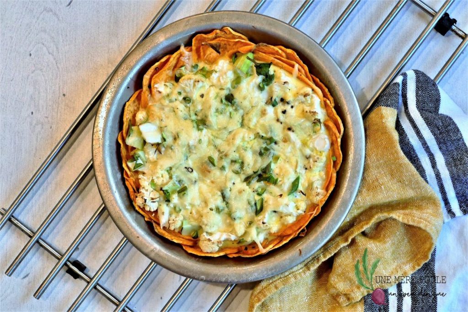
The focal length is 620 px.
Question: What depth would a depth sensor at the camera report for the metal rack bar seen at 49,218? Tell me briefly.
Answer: It's 596mm away.

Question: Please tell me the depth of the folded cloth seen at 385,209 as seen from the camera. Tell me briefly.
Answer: Depth: 562mm.

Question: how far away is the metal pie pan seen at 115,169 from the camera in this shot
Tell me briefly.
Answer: About 544mm.

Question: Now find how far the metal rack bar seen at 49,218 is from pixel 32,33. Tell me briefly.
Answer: They're about 185mm apart.

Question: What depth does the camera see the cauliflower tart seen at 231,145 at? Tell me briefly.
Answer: The cauliflower tart seen at 231,145 sits about 524mm away.

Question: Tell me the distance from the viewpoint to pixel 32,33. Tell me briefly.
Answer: 618mm, roughly.

